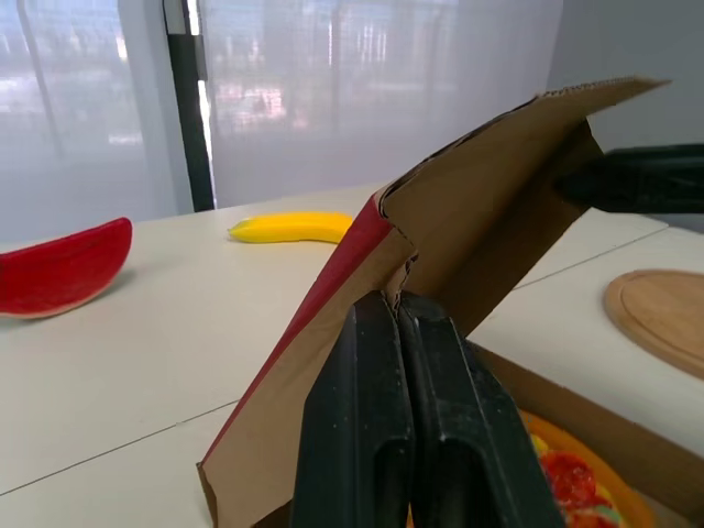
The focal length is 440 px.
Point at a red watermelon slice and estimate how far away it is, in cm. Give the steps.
Location: (50, 277)
Edges: (56, 239), (76, 306)
Size in pixels = sqrt((76 - 56)^2 + (306 - 239)^2) = 70 px
True size: about 6.3 cm
Distance = focal length * true size / size in pixels = 440 * 6.3 / 70 = 39.6 cm
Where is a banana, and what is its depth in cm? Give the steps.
Location: (282, 226)
Edges: (290, 212), (290, 241)
Size in pixels = 241 - 212 = 29 px
True size: about 3.7 cm
Distance = focal length * true size / size in pixels = 440 * 3.7 / 29 = 56.1 cm
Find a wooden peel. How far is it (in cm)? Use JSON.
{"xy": [653, 305], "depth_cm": 41.5}
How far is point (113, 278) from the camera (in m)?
0.429
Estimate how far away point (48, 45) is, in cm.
62.0
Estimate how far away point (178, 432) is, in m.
0.278
